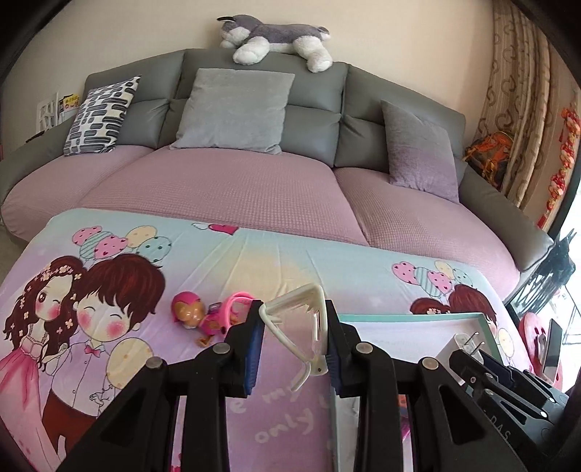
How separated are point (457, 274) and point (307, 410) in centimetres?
41.8

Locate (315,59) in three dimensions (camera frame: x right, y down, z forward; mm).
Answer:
(109, -802, 677)

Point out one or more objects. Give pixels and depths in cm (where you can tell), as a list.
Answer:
- white plastic clip [303,309]
- grey sofa [313,132]: 81.5 cm
- teal-rimmed tray [410,317]: 25.2 cm

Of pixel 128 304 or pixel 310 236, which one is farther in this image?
pixel 310 236

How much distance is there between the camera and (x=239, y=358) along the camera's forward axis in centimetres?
7.6

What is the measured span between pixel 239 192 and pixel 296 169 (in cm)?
25.7

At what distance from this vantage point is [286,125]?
77.8 centimetres

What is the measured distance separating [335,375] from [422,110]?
122.5 cm

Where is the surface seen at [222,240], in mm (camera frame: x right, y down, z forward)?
(-107, -15, 346)

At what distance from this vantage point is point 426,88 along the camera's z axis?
854 millimetres

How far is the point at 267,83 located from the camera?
67.1 cm

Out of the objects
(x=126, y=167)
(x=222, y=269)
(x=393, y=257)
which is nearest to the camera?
(x=222, y=269)

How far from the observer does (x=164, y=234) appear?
0.329m

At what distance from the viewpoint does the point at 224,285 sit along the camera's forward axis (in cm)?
28.0

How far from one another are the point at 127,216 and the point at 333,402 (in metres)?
0.452

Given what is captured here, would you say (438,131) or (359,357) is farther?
(438,131)

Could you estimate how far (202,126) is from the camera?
646 mm

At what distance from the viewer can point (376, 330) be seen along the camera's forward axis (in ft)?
0.845
